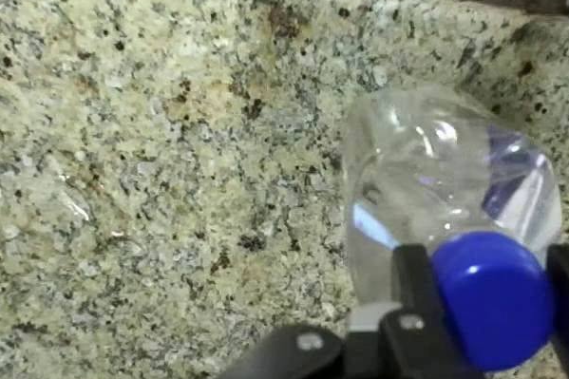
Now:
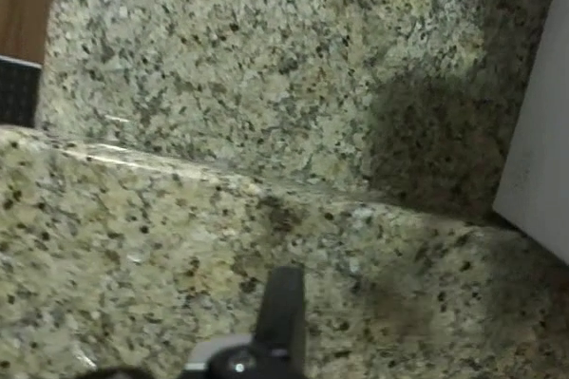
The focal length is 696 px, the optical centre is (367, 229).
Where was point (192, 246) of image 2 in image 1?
[179, 63]
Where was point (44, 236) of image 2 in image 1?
[5, 61]
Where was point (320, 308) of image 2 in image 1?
[342, 134]
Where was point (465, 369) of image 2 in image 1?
hidden
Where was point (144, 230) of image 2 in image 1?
[120, 46]
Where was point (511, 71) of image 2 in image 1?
out of view
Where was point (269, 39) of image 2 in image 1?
out of view
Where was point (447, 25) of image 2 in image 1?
out of view
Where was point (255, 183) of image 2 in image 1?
out of view
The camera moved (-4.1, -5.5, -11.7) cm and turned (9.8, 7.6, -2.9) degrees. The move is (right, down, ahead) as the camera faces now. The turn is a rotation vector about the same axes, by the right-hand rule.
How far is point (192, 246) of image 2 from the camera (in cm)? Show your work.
In image 1: (179, 63)
Lens distortion: small
Corrected for the turn = (179, 63) rotated by (-9.8, -7.6, 2.9) degrees = (88, 169)
Disparity in x = 88 - 192 = -104 px
Pixels from centre = 88 - 367 = -279 px
Depth = (focal length * move right - pixels from centre * move ahead) / disparity = (696 * (-4.1) - (-279) * (-11.7)) / (-104) = (-2853.6 - 3264.3) / (-104) = -6117.9 / (-104) = 58.8 cm
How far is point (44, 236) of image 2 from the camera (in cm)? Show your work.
In image 1: (5, 61)
Lens distortion: small
Corrected for the turn = (5, 61) rotated by (-9.8, -7.6, 2.9) degrees = (-102, 154)
Disparity in x = -102 - 44 = -146 px
Pixels from centre = -102 - 367 = -469 px
Depth = (focal length * move right - pixels from centre * move ahead) / disparity = (696 * (-4.1) - (-469) * (-11.7)) / (-146) = (-2853.6 - 5487.3) / (-146) = -8340.9 / (-146) = 57.1 cm
